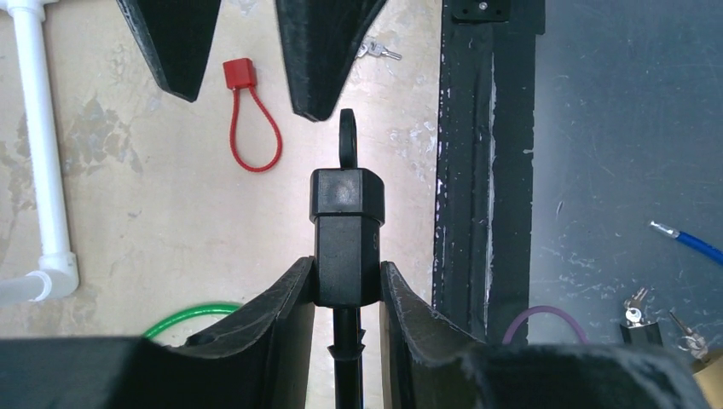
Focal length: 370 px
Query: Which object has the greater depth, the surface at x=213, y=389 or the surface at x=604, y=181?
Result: the surface at x=604, y=181
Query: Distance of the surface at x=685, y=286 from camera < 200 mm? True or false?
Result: false
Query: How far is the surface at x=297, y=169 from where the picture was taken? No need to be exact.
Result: approx. 445 mm
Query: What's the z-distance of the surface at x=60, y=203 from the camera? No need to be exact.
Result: approx. 435 mm
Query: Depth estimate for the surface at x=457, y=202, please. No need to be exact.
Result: approx. 433 mm
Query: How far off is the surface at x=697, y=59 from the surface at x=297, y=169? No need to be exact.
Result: approx. 496 mm
